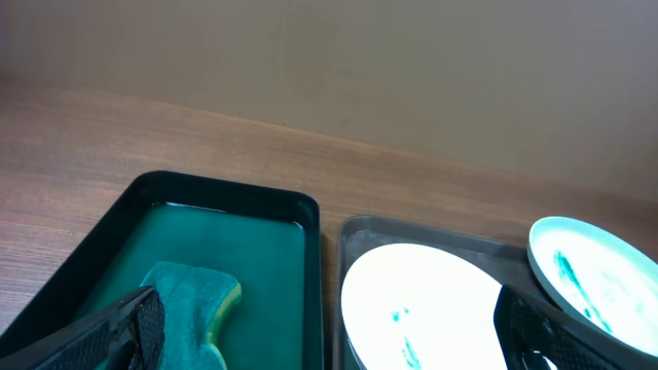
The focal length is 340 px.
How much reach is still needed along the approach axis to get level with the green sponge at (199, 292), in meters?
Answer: 0.115 meters.
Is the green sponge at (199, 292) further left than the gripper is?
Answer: Yes.
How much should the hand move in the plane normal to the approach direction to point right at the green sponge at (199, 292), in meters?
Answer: 0.095 meters to the left, 0.106 meters down.
